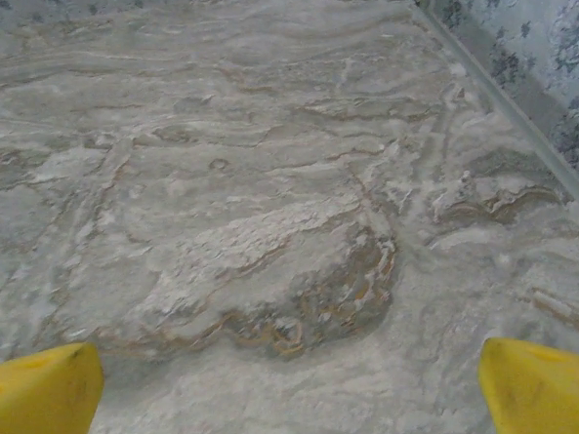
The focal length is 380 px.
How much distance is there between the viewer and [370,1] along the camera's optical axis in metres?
0.421

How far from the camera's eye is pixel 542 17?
0.337 m

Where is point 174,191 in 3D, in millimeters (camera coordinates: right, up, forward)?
(-83, 18, 273)

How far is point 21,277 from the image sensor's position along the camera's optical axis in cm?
23.7

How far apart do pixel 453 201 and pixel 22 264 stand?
0.943 ft

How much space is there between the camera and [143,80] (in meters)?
0.351

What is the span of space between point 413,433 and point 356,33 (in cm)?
35.4

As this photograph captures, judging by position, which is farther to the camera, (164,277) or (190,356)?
(164,277)

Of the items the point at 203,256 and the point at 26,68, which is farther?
the point at 26,68

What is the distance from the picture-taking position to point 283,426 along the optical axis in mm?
186

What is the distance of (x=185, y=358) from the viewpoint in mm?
206

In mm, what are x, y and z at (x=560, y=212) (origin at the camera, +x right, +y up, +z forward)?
(180, 3, 252)

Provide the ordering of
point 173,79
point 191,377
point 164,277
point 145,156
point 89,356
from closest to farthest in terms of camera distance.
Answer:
1. point 89,356
2. point 191,377
3. point 164,277
4. point 145,156
5. point 173,79

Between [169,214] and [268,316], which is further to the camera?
[169,214]

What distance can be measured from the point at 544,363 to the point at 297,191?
0.204m

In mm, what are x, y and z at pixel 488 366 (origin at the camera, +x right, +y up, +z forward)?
(48, -36, 92)

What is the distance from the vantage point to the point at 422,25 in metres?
0.388

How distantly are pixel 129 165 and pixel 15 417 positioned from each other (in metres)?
0.247

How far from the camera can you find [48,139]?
0.309m

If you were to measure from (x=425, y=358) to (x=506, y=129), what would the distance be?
20.0 cm

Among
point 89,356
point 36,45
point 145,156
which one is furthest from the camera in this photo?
point 36,45

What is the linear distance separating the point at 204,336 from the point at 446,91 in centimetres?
27.9

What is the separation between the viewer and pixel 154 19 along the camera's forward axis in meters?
0.414
